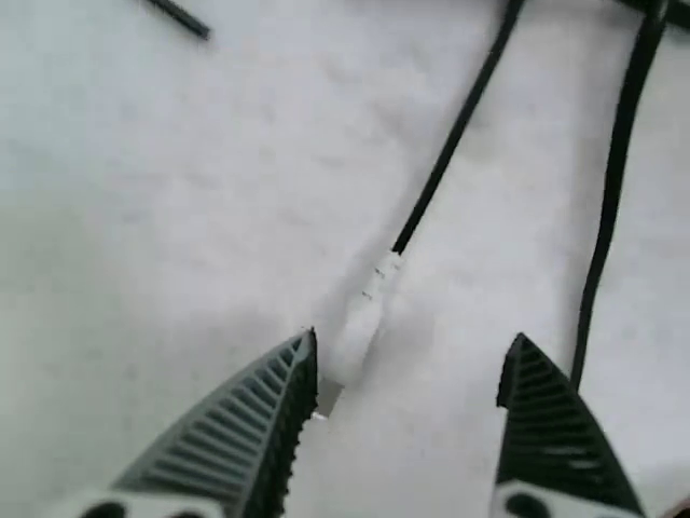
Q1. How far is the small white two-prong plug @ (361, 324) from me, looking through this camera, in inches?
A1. Around 5.8 in.

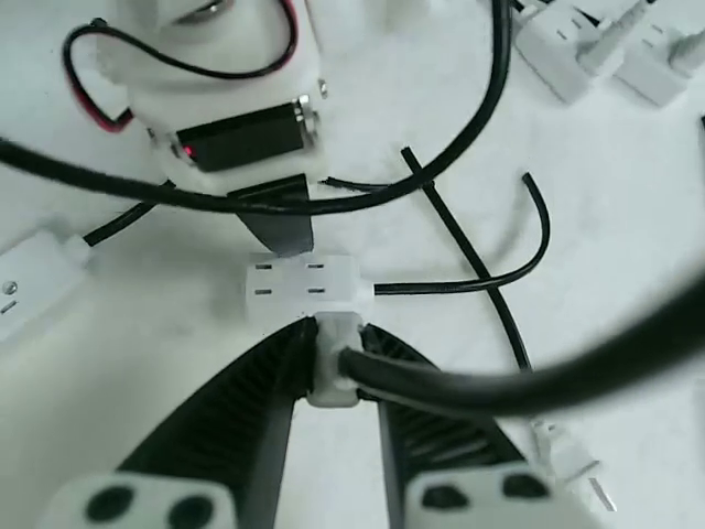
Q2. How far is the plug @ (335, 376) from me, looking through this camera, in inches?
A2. Around 4.7 in.

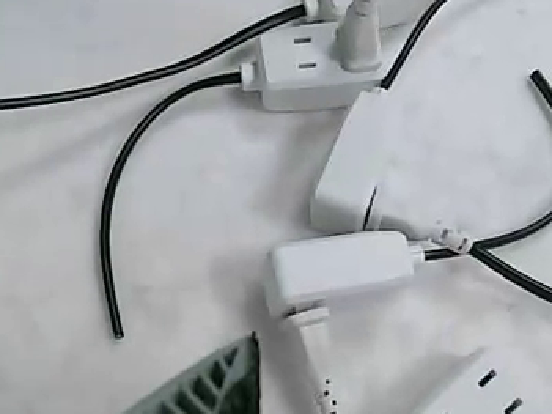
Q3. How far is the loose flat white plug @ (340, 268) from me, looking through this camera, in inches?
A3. Around 9.2 in.

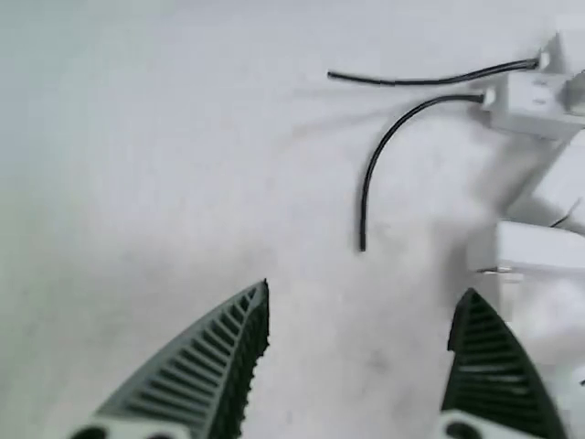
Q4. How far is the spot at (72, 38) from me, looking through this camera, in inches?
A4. Around 10.5 in.

